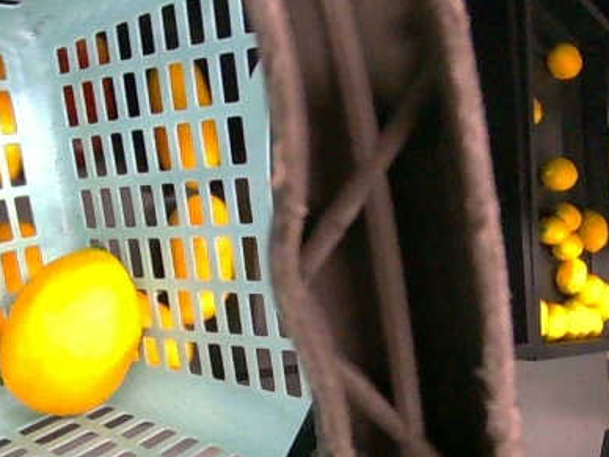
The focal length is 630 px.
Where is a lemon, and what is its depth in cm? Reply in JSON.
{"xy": [68, 332], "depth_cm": 29.1}
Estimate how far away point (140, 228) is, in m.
0.309
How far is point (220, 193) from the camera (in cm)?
29.9
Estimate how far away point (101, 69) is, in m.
0.294
